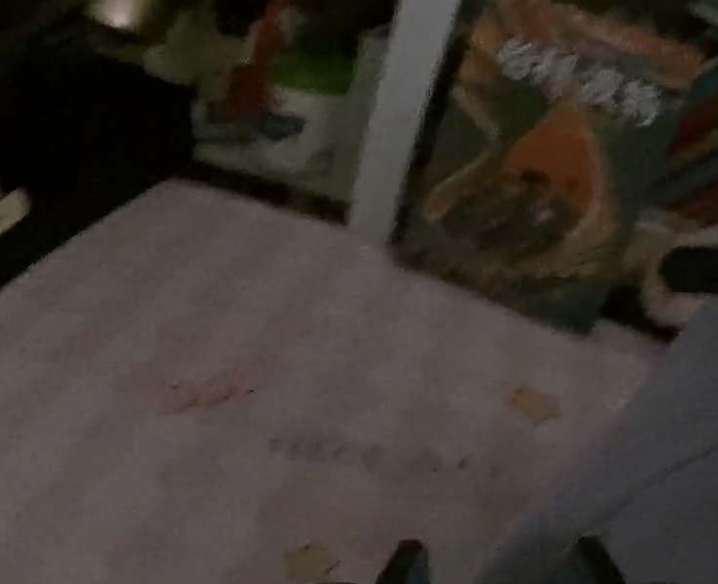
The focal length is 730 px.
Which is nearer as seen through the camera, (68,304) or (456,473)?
(456,473)

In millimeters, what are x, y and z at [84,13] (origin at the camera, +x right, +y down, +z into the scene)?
(-250, -248, 587)

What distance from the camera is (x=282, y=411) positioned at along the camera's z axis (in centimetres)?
39.8

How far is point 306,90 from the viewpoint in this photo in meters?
0.641

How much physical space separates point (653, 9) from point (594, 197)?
194mm

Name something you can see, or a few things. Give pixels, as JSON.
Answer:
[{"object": "grey garment", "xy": [707, 459]}]

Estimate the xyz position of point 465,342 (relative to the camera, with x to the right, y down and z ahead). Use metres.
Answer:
(0.072, 0.034, 0.494)

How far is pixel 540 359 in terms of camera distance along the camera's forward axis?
19.51 inches

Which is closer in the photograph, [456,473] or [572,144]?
[456,473]

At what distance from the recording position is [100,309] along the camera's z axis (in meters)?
0.448

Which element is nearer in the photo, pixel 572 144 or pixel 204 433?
pixel 204 433

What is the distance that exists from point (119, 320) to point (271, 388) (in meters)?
0.110

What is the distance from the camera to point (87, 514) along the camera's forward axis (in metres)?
0.308

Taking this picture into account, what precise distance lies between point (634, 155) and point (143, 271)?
0.352 m

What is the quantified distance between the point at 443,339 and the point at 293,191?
0.254m

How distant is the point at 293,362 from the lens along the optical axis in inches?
17.23

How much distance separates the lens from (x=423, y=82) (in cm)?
54.4

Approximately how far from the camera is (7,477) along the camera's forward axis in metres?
0.316
